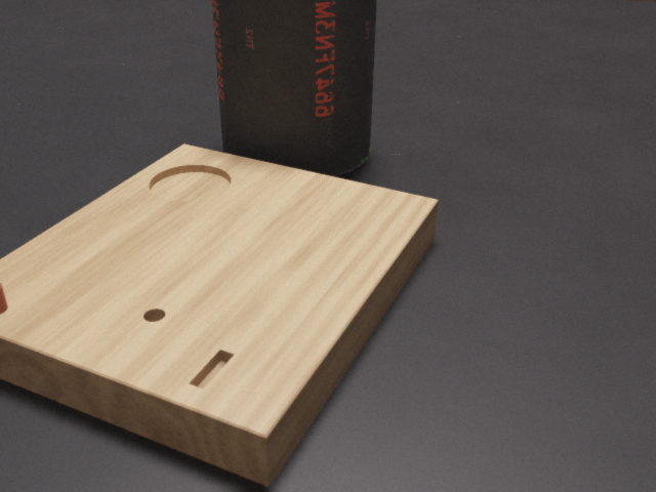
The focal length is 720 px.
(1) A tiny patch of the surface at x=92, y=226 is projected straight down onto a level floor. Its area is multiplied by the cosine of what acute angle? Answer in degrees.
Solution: 0°.
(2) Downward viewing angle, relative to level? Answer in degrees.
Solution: 32°.
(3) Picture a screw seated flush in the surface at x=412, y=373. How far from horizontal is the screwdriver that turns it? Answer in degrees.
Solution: 90°.
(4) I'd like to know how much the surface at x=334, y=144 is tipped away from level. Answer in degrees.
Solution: 90°.
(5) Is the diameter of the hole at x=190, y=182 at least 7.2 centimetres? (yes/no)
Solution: No.
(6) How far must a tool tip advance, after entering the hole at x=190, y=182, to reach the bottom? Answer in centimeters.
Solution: 0.4 centimetres.
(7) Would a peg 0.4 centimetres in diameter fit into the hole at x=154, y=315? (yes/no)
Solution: Yes.
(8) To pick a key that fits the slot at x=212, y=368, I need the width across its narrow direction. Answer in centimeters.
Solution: 0.5 centimetres.
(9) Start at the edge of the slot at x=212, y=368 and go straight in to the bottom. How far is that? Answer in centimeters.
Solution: 0.4 centimetres.
